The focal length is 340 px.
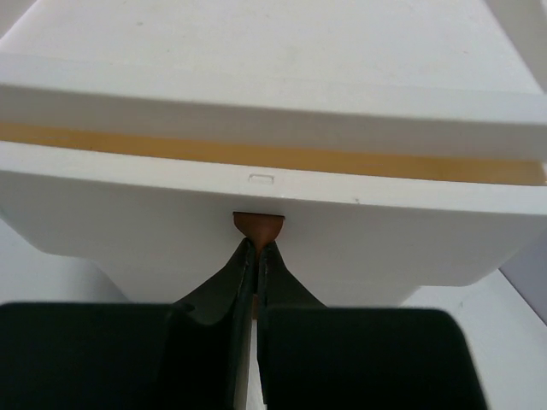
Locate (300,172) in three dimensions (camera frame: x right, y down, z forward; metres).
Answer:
(0.009, -0.013, 0.120)

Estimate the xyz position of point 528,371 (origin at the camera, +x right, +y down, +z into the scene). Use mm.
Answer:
(235, 149, 306)

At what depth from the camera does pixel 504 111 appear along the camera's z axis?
123mm

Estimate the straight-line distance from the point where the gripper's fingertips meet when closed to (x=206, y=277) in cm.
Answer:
4.5

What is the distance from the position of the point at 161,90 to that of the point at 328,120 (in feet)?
0.202

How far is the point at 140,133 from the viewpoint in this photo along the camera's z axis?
133mm

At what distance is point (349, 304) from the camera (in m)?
0.219

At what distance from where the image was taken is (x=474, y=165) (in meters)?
0.139

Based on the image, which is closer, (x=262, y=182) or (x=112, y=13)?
(x=262, y=182)

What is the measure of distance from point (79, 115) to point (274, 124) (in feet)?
0.245

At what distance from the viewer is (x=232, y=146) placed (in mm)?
136

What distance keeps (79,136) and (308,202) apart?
97 mm

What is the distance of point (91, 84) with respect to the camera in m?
0.119

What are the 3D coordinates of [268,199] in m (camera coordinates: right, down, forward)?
(-0.002, -0.004, 0.116)

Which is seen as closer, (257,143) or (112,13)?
(257,143)

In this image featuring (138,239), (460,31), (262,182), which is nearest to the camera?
(262,182)

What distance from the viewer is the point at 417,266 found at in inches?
6.02

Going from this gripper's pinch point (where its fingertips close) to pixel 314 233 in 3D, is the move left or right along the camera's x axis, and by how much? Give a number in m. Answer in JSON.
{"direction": "right", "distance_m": 0.023}

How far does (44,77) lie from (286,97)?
0.287 ft

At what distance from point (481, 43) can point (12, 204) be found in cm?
22.9

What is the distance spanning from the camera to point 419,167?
0.140 m

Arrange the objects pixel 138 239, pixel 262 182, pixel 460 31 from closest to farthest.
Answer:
1. pixel 262 182
2. pixel 138 239
3. pixel 460 31

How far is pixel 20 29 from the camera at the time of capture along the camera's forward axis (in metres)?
0.155

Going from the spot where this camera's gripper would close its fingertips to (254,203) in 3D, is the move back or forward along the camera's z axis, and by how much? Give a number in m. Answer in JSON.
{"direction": "back", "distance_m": 0.031}

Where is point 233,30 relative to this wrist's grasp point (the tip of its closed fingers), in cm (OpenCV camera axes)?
(-1.3, -10.3, 1.1)

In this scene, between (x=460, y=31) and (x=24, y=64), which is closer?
(x=24, y=64)
